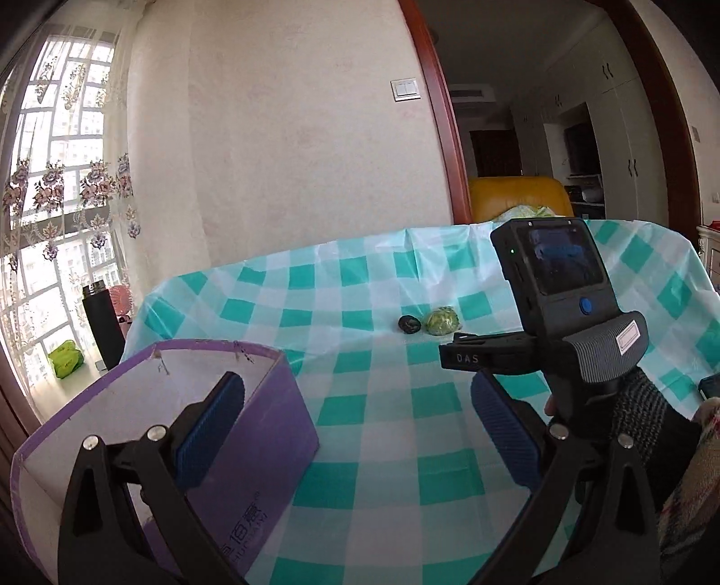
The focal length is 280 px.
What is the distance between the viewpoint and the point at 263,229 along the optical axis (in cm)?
102.3

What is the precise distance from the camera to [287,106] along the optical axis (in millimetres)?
846

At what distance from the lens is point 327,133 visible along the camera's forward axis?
0.863 metres

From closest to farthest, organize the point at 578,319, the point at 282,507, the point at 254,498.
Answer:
the point at 578,319 < the point at 254,498 < the point at 282,507

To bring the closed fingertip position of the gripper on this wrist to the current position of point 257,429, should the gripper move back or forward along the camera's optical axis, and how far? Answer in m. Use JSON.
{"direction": "forward", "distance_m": 0.046}

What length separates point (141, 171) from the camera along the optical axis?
0.761m

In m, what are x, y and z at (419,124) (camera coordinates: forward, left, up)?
(0.797, -0.204, 0.580)

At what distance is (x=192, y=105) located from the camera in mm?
683

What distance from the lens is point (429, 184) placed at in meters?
0.862

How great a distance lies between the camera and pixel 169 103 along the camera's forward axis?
661mm

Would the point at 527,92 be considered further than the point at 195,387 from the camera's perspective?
Yes

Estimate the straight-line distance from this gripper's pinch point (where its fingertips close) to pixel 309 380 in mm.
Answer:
303

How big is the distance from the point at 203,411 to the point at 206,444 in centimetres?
1.2

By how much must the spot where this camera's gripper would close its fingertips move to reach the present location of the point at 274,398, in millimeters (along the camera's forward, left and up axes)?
(76, 68, -48)

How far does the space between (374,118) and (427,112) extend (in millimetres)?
183

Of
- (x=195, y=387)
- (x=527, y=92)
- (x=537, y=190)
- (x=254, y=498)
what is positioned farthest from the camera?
(x=527, y=92)

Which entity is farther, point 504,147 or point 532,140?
point 504,147

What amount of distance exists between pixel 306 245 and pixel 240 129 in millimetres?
566

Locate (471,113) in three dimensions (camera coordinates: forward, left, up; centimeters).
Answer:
(370.9, -192.0, 311.7)

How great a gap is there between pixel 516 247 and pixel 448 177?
31.05 inches

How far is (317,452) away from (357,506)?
86 millimetres

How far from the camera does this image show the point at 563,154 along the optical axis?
230.9 cm

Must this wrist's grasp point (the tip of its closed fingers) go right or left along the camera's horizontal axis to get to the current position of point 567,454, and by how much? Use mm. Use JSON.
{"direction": "right", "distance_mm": 57}

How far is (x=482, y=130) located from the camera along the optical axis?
3693 millimetres

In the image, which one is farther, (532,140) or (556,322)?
(532,140)

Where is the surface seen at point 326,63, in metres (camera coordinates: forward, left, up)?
(0.764, 0.123, 0.870)

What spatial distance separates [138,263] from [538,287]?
1272mm
